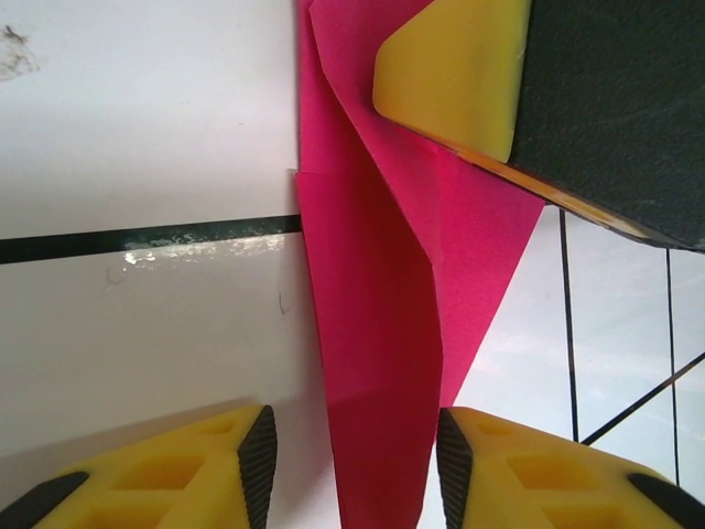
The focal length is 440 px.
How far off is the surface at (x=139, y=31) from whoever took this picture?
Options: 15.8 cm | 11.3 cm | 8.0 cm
8.0 cm
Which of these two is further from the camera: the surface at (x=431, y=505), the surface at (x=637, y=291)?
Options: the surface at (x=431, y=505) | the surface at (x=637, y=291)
the surface at (x=637, y=291)
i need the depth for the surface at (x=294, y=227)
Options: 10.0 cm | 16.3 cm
10.0 cm
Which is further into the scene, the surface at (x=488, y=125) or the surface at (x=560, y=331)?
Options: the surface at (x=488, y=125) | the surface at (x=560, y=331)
the surface at (x=560, y=331)
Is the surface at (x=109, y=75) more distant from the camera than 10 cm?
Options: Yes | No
No
